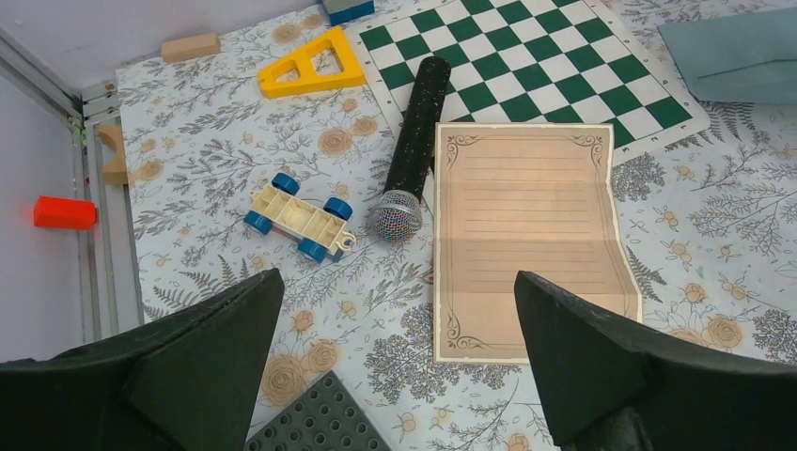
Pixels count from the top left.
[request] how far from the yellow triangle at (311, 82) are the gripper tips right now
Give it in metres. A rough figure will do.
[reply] about 0.42 m
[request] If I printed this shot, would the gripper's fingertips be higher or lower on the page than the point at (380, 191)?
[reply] lower
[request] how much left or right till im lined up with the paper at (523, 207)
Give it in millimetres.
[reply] right: 131 mm
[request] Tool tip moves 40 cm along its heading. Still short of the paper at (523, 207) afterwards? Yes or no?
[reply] no
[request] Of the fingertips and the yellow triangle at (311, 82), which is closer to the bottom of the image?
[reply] the fingertips
